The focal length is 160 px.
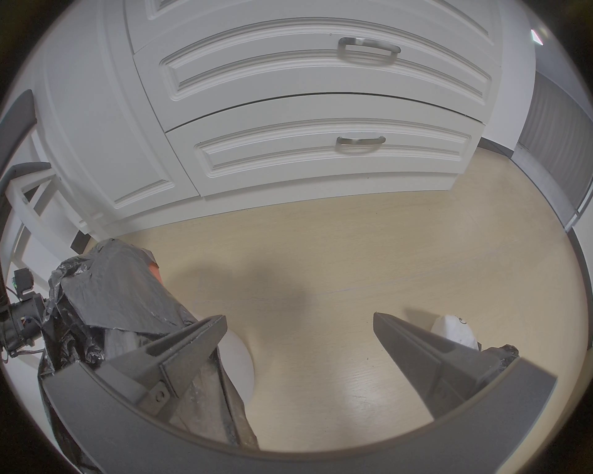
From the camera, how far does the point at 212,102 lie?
0.21 meters

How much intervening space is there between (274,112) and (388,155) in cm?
27.3

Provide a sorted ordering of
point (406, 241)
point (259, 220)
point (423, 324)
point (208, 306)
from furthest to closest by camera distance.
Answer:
1. point (259, 220)
2. point (406, 241)
3. point (208, 306)
4. point (423, 324)

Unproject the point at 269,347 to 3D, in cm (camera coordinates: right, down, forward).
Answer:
(-4.6, 19.2, 24.3)

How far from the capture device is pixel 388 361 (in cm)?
20.3

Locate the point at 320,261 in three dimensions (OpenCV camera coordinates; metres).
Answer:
(0.052, 0.052, 0.332)

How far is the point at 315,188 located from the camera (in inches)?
16.14

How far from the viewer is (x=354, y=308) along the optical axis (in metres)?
0.27

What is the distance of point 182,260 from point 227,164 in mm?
274

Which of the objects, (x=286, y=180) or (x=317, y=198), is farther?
(x=317, y=198)

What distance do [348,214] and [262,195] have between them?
229 mm

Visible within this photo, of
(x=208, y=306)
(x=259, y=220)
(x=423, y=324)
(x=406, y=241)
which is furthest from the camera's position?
(x=259, y=220)

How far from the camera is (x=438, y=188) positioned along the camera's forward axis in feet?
1.36

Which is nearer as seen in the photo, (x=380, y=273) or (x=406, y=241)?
(x=380, y=273)

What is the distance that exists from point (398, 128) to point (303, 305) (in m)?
0.42

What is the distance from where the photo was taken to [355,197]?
0.43 meters

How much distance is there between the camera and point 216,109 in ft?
0.73

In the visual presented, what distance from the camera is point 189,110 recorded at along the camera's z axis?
21.1 centimetres

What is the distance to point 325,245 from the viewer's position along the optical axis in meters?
0.35

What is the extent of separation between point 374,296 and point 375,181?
299 mm

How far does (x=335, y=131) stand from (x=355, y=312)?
0.35 meters

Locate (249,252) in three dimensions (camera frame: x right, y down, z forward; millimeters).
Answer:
(-110, 36, 365)

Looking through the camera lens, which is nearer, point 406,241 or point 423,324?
point 423,324
